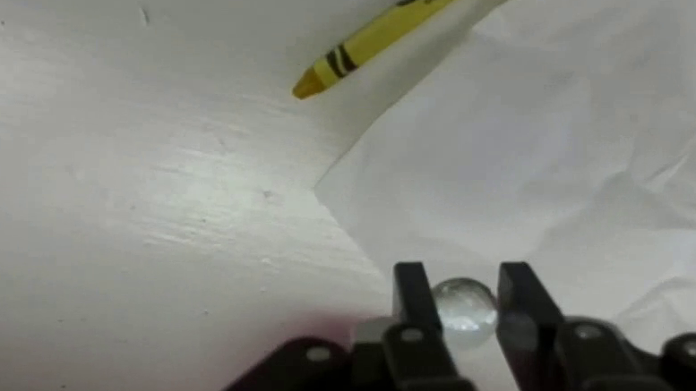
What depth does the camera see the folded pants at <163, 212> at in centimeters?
No folded pants in view, so I can't say.

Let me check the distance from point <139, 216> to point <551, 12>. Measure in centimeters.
15.1 cm

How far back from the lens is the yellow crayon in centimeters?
19.5 cm

